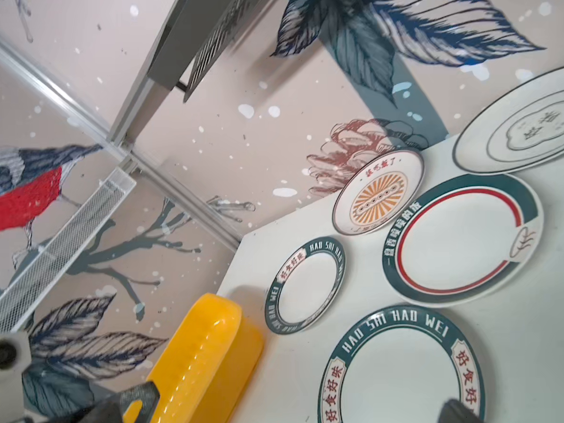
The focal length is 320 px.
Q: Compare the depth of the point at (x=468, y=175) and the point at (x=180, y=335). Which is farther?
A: the point at (x=180, y=335)
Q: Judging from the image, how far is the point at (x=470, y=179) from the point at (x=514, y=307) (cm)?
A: about 17 centimetres
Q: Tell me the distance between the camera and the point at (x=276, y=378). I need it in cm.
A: about 46 centimetres
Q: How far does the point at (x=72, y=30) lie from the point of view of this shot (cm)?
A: about 66 centimetres
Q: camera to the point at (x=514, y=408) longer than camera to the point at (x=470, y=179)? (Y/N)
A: N
